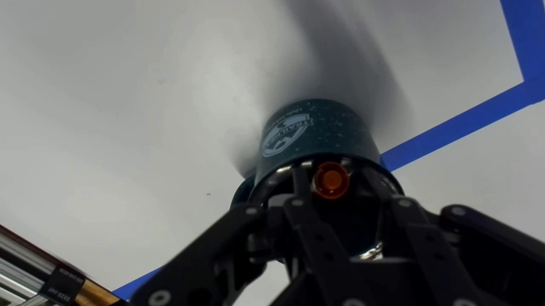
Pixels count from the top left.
* **the point at x=173, y=140 distance to camera (centimetres):** 28
* **Distance (the point at x=187, y=102, the point at x=64, y=39) (centimetres):** 10
* **distance between the point at x=210, y=232 and the point at x=175, y=135 (centimetres):** 19
* **the point at x=210, y=232 z distance from camera (centimetres):** 11
* **distance camera to the point at x=515, y=80 (centimetres):** 24
